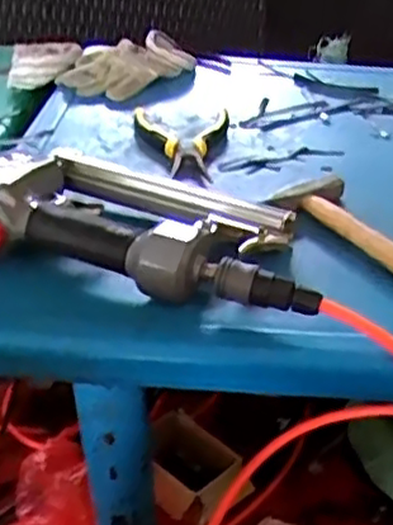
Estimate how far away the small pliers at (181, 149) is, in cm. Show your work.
Opposite edges: (133, 124), (229, 124)
Physical size across the view ≈ 9.5 cm
Size in the image = 229 - 133 = 96 px
Focal length ≈ 730 px
Distance from the camera = focal length · physical size / size in the image = 730 · 9.5 / 96 = 72.2 cm
